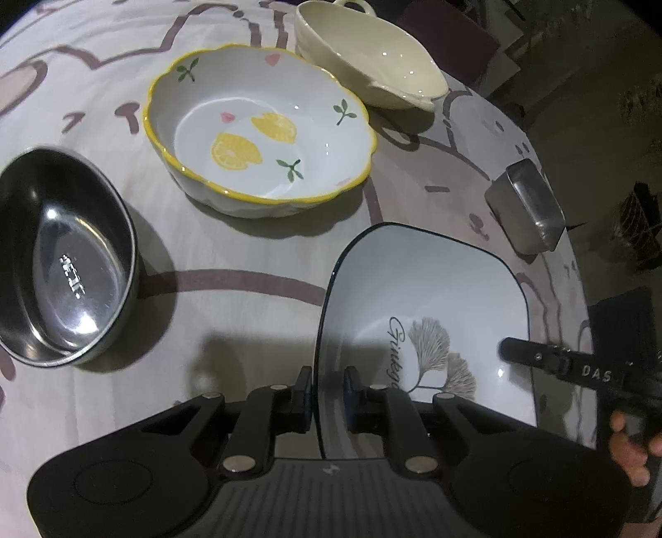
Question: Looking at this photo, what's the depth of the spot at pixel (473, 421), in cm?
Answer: 7.5 cm

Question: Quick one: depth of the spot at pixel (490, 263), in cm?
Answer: 18.8 cm

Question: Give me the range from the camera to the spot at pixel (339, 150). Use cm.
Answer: 19.7 cm

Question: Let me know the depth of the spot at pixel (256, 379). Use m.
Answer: 0.156 m

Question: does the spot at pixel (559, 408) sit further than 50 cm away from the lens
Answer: no

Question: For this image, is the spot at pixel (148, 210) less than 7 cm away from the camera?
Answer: no

